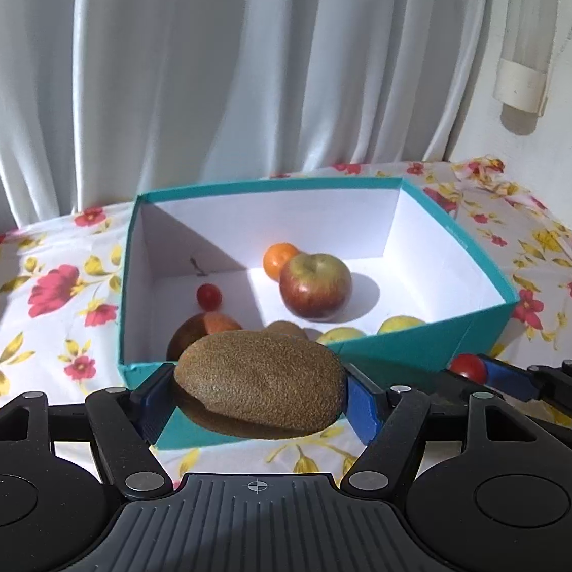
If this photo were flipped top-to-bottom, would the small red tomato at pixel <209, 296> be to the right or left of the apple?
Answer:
left
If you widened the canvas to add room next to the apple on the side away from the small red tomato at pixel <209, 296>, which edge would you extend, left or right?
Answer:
right
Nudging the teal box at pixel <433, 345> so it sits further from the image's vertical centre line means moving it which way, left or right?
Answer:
right
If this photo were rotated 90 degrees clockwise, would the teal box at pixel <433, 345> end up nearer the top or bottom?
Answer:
bottom
